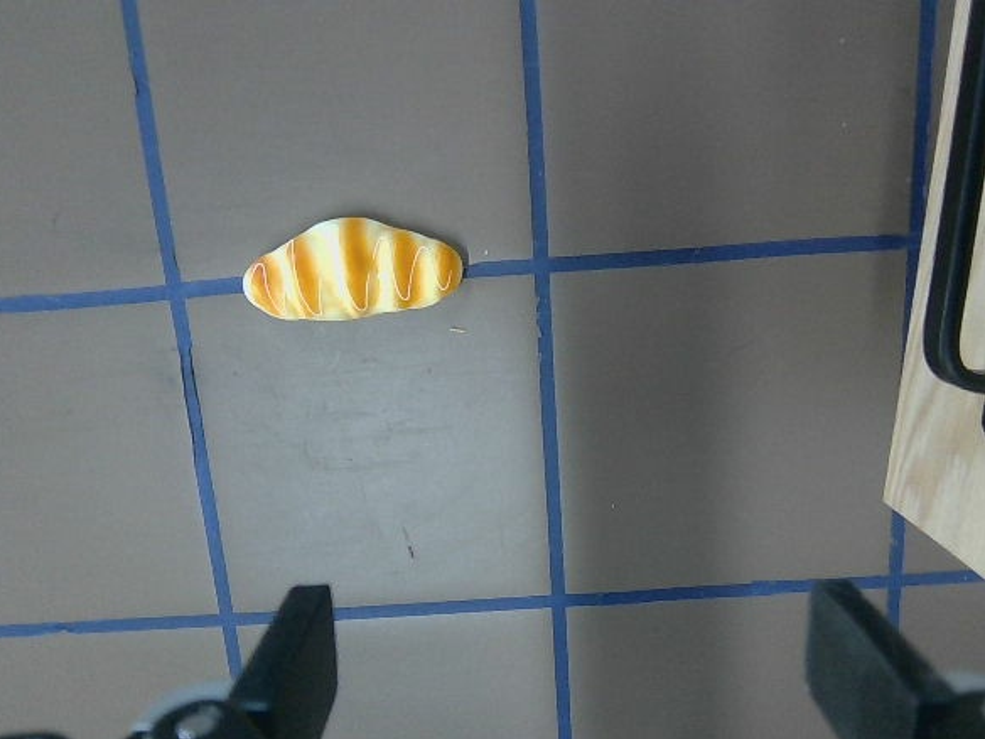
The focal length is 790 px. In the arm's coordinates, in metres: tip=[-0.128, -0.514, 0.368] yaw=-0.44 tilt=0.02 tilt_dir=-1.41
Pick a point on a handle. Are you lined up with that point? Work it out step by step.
Handle: pixel (968, 216)
Going straight down, the gripper lands at: (539, 339)
Error right in the picture ≈ 0.150 m
Error up in the picture ≈ 0.073 m
Picture right, in the arm's axes = (cos(yaw), sin(yaw)) = (cos(-0.44), sin(-0.44)) = (0.905, -0.426)
Picture up, in the arm's axes = (-sin(yaw), cos(yaw)) = (0.426, 0.905)
Move = error right × picture right + error up × picture up = 0.150 × (0.905, -0.426) + 0.073 × (0.426, 0.905) = (0.167, 0.002) m
New position = tip + move = (-0.128, -0.514) + (0.167, 0.002) = (0.039, -0.512) m
Length of the move = √(0.167² + 0.002²) = 0.167 m
Lined up (within 0.02 m)? 0.167 ≥ 0.02, so no
